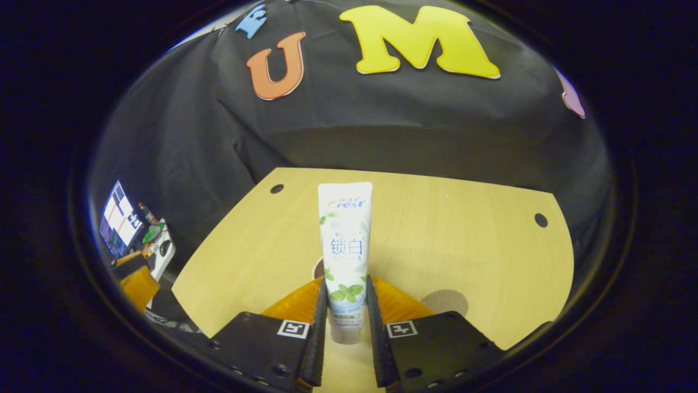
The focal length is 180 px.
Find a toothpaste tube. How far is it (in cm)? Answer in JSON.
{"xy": [345, 245], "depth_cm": 11.3}
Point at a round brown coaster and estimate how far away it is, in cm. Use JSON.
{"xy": [446, 302], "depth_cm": 21.4}
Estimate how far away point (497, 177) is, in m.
0.371
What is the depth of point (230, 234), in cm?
45.5
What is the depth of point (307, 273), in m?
0.313
